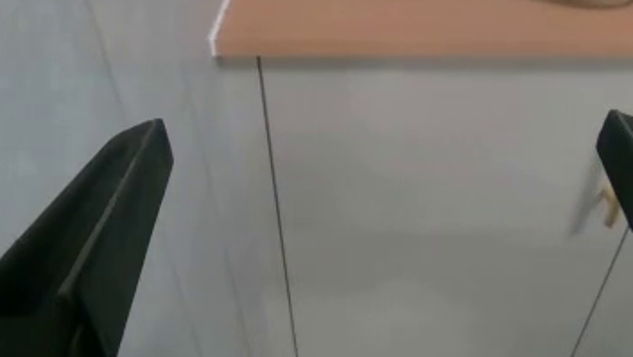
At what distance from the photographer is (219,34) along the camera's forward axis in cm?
47.2

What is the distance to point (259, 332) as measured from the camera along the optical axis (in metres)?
0.738

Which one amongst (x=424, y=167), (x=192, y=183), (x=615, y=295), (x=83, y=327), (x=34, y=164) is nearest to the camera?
(x=83, y=327)

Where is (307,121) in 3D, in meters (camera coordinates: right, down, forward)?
(-0.008, -0.055, 0.549)

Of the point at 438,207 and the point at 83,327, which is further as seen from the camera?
the point at 438,207

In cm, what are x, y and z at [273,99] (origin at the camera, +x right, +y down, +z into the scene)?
(-3.9, -7.3, 53.3)

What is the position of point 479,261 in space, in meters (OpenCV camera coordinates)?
(0.195, 0.098, 0.688)

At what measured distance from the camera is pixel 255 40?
0.470m

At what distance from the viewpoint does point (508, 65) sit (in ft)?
1.631

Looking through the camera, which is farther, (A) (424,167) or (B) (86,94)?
(A) (424,167)

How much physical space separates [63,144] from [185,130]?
0.164 metres

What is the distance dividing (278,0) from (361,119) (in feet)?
0.429

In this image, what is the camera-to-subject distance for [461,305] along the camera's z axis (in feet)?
2.466

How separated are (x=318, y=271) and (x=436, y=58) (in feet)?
1.052

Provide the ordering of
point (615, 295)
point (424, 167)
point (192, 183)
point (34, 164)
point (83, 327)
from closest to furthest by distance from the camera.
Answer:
point (83, 327), point (34, 164), point (192, 183), point (424, 167), point (615, 295)

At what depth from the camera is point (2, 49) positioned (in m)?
0.208

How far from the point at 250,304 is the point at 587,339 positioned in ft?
1.579

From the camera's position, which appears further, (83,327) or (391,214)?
(391,214)

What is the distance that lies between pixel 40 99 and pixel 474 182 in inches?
18.04

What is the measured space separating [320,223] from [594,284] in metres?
0.359

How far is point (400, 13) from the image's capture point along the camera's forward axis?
48.8 cm

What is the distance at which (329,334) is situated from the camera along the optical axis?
0.806 m

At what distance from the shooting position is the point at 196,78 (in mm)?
433
